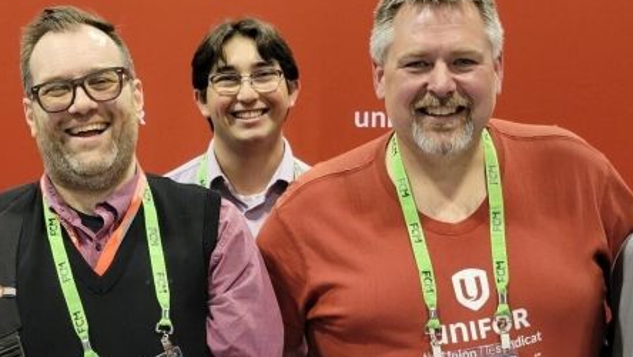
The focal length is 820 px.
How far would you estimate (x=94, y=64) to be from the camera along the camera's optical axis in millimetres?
1704

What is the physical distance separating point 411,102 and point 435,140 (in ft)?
0.35

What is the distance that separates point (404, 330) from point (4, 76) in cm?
208

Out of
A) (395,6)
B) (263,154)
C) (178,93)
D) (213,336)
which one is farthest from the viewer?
(178,93)

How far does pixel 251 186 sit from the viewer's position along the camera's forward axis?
2.66 m

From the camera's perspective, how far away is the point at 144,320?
162 cm

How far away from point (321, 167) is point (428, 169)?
0.87ft

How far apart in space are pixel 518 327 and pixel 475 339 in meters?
0.10

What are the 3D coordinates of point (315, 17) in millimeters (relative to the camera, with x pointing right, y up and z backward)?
(-8, 630, -3257)

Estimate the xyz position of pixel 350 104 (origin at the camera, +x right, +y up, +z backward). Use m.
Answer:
(0.13, 0.29, -3.29)

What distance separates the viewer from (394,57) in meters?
1.98

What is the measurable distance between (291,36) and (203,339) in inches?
71.8

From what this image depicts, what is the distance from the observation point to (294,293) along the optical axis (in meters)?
1.97

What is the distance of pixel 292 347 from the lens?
202 centimetres

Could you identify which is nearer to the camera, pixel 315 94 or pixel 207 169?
pixel 207 169

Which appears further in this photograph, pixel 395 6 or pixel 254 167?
pixel 254 167

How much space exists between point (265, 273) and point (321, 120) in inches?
60.5

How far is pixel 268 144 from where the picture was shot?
2643 mm

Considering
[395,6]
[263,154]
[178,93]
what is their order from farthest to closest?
[178,93] → [263,154] → [395,6]

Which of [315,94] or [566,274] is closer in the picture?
[566,274]

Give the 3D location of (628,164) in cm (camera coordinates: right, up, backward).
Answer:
(118, 5, -338)

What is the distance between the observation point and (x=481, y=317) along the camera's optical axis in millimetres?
1875

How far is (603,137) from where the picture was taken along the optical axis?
3.37m
